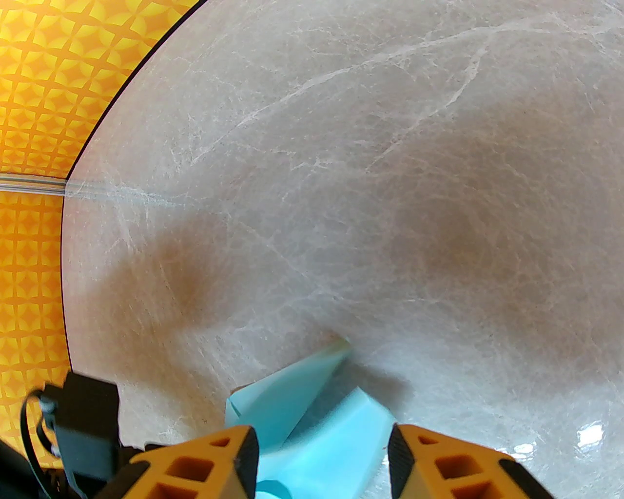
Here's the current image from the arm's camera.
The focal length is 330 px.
Is it the case that the point at (x=569, y=314) lies farther from the camera than the point at (x=223, y=189)? Return a boolean. Answer: False
What's the camera's distance to the point at (x=466, y=94)? Tell me briefly. Answer: Roughly 12.4 cm from the viewpoint.
What's the range from the camera to the point at (x=575, y=284)? Tell me briefly. Answer: Maybe 9.9 cm.
Distance, the point at (x=575, y=284) to the point at (x=223, y=189)? Tell me briefly. Answer: It's about 21.4 cm.
